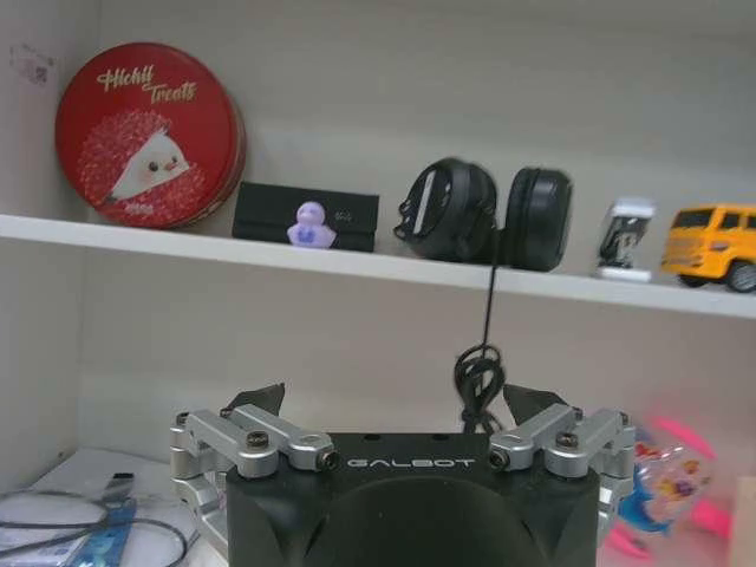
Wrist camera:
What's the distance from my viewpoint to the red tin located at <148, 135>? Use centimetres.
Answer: 54.1 centimetres
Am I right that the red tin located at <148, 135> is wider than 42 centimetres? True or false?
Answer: False
